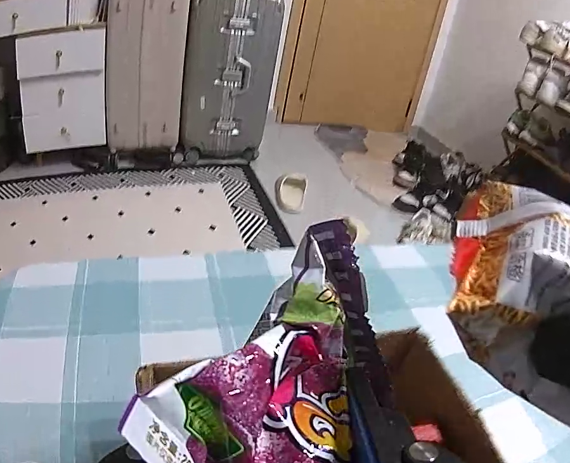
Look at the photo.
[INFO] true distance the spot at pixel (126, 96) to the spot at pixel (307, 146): 1.03 m
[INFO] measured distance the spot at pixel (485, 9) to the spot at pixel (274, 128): 1.67 m
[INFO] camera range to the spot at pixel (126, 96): 1.43 m
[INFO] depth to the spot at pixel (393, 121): 2.77 m
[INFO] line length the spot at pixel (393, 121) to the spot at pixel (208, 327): 2.70 m
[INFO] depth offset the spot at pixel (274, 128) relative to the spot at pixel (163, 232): 1.00 m
